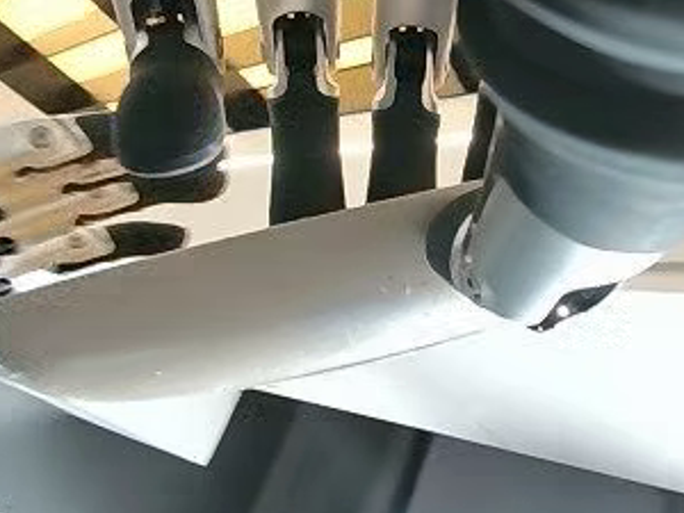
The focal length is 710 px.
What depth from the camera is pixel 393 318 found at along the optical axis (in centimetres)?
12.0

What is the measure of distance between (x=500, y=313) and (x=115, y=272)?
0.070m

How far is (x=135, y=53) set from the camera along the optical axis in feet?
0.442

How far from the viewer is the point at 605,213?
7.6cm

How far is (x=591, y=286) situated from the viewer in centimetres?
9.6

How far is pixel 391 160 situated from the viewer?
0.517ft

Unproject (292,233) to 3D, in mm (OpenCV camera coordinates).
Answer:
(-9, -4, 125)

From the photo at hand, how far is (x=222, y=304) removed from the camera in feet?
0.407

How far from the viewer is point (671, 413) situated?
934mm

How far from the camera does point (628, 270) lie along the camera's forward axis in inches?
3.51

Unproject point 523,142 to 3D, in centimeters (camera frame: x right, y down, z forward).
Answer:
(2.0, -1.2, 7.7)

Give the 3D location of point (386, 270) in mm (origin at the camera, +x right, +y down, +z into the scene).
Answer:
(7, 2, 119)

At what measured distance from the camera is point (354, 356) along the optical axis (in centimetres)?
12.7

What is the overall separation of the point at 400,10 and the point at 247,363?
3.21 inches

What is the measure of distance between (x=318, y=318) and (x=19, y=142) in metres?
0.131

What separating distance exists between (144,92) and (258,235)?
34 millimetres
